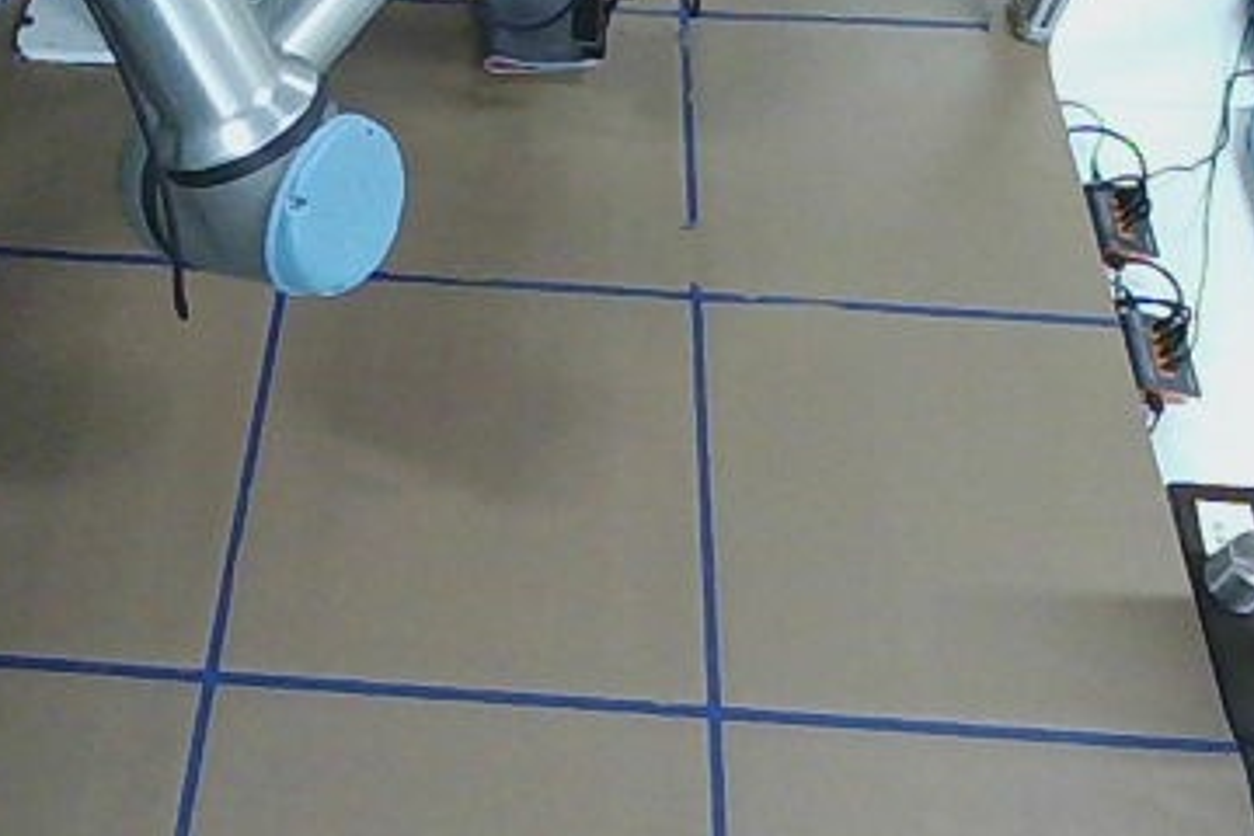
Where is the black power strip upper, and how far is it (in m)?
(1119, 207), 1.380 m
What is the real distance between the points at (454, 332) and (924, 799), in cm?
55.6
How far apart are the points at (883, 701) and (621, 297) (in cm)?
43.1
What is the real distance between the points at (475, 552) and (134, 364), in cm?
36.6
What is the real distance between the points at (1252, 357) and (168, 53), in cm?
116.6
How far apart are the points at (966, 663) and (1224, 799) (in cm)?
19.9
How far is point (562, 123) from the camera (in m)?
1.366
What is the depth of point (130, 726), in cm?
100.3
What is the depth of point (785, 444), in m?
1.146
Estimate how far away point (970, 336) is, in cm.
121.2
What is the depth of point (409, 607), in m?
1.057
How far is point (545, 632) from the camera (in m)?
1.044
